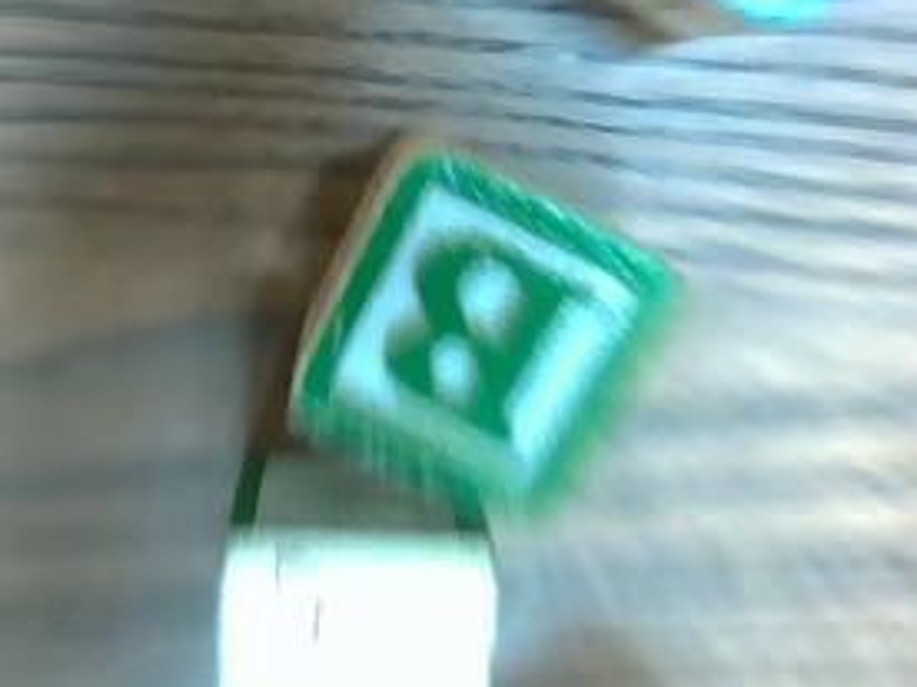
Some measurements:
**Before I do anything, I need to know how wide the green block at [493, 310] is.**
Approximately 3.1 centimeters.

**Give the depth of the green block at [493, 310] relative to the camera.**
Approximately 10.5 centimeters.

